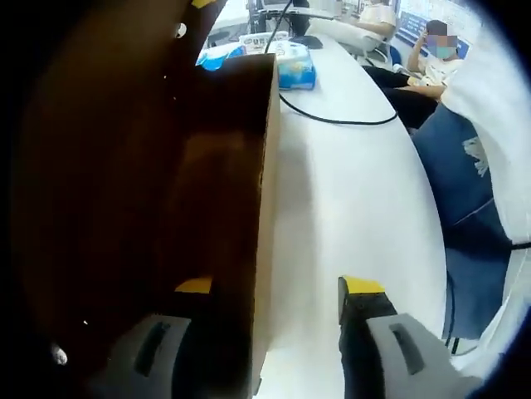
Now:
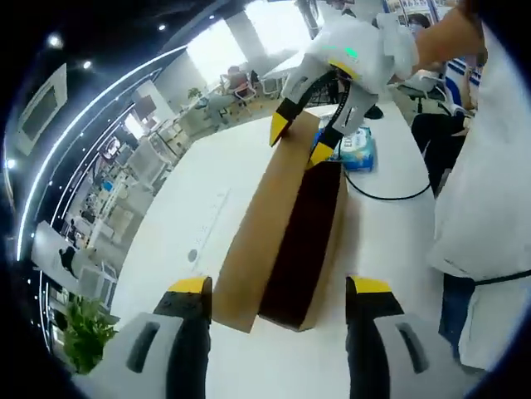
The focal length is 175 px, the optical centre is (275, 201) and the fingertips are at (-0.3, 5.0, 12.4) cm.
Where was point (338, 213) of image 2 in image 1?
[271, 138]
